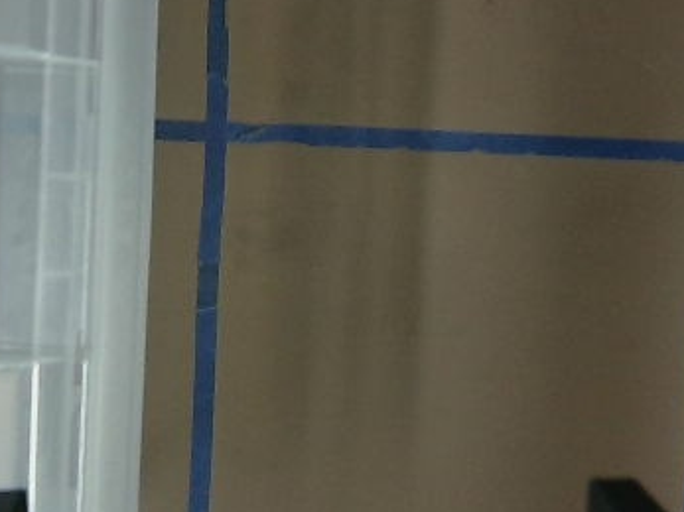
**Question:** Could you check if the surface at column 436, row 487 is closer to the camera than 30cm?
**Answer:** No.

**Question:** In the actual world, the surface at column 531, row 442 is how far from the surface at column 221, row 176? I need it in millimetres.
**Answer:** 195mm

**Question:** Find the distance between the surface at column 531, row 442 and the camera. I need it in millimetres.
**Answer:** 460mm, roughly.

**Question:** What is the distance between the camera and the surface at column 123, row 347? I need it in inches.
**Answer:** That's 11.1in.

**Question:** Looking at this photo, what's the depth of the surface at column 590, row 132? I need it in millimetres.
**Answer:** 441mm, roughly.

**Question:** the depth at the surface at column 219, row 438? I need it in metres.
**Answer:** 0.442m.

